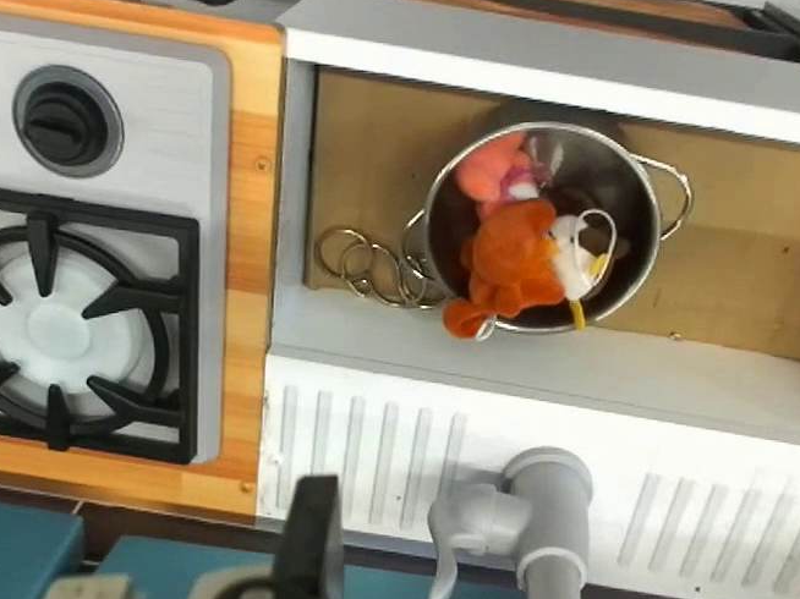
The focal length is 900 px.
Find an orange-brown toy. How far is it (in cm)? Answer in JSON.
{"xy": [515, 285], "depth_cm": 45.4}
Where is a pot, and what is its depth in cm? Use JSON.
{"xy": [574, 141], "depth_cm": 43.5}
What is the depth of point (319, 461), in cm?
50.2
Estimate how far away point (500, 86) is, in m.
0.395
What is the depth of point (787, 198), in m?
0.496
